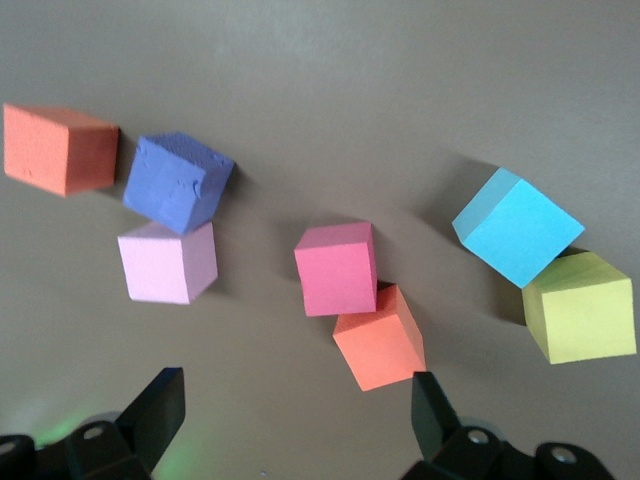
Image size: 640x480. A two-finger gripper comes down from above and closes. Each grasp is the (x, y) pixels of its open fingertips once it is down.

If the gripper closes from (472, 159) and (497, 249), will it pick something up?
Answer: No

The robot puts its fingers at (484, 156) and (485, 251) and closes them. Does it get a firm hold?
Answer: No

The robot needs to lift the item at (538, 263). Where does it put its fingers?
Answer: [[480, 262], [541, 183]]

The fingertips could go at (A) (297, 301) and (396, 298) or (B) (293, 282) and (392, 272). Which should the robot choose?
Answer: B

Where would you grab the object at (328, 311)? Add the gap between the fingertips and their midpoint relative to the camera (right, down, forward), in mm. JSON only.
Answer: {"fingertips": [[296, 271], [386, 261]], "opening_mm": 80, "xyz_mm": [15, 20, 340]}

